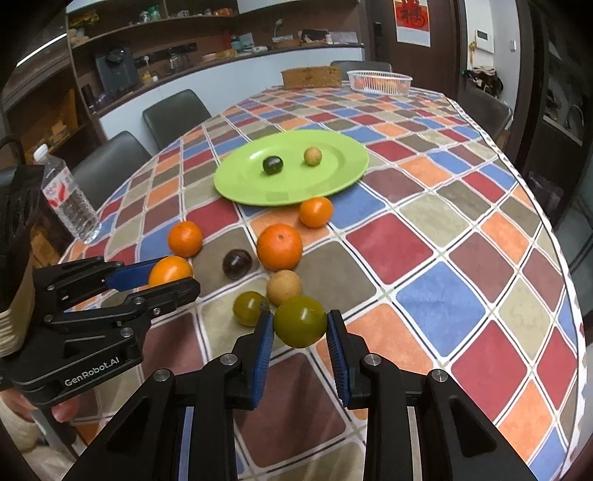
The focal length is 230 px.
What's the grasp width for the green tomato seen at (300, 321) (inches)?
1.1 inches.
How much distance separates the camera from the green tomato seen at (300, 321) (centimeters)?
10.9 centimeters.
